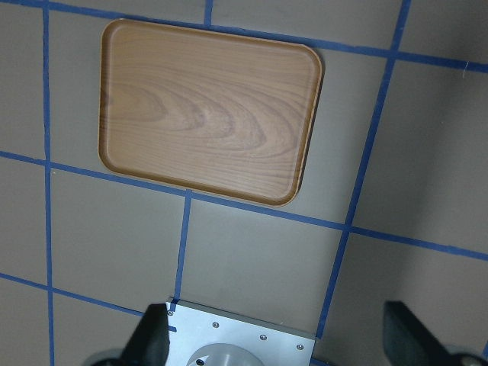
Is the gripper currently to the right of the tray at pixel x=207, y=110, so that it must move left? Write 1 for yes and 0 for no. 1
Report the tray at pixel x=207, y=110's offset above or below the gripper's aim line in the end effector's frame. Up: 0.124 meters.
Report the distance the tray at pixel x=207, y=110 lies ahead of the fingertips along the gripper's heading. 0.351 meters.
